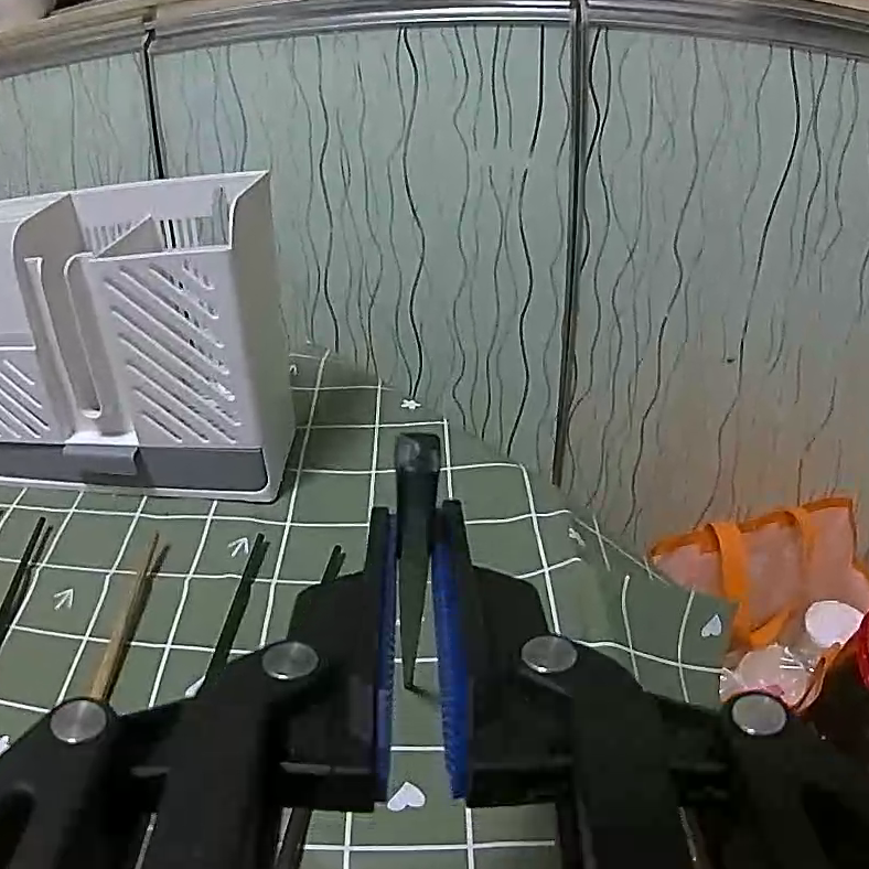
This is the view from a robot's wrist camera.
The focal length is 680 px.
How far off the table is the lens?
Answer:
27.2 centimeters
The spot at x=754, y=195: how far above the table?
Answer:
12.7 centimeters
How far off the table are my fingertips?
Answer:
17.6 centimeters
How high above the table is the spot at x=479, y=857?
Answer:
0.0 centimeters
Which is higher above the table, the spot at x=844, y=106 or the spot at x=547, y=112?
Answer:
the spot at x=844, y=106
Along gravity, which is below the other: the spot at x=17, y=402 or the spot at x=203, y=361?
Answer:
the spot at x=17, y=402
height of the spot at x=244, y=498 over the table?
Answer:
0.0 centimeters
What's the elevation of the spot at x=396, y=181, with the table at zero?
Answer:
10.7 centimeters
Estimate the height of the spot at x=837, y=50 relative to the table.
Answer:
27.5 centimeters
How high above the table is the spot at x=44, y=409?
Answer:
6.6 centimeters
